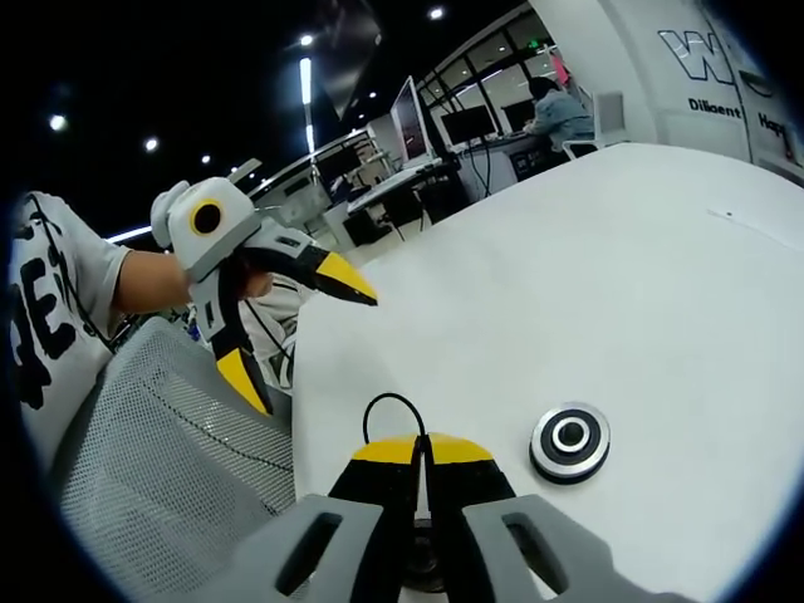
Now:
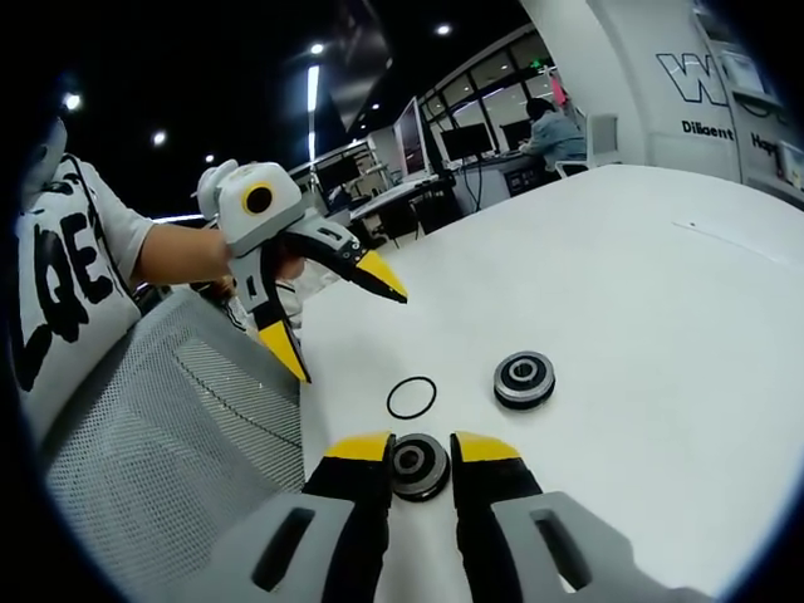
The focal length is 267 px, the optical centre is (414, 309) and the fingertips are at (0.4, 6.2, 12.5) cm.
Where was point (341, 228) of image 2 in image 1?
[299, 234]
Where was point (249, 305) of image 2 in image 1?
[208, 334]
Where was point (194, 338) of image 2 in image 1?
[167, 375]
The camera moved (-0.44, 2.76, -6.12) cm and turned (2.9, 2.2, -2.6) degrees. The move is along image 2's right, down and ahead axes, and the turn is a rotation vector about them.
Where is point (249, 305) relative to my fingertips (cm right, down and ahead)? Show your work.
Same point in image 1: (208, 334)
Lens distortion: too large to triangulate
Estimated depth ~ 17.7 cm
Right of the camera ~ -12.7 cm
Down from the camera ~ -0.3 cm
Offset = (right, down, depth) - fingertips = (-12.7, -0.3, 17.7) - (0.4, 6.2, 12.5) = (-13.1, -6.5, 5.2) cm
Between the fingers? no
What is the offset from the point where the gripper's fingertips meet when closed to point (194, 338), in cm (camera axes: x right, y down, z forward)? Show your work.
Same point in image 1: (167, 375)
Lens distortion: too large to triangulate
Estimated depth ~ 21.2 cm
Right of the camera ~ -23.7 cm
Down from the camera ~ 3.1 cm
Offset = (right, down, depth) - fingertips = (-23.7, 3.1, 21.2) - (0.4, 6.2, 12.5) = (-24.1, -3.1, 8.7) cm
Between the fingers? no
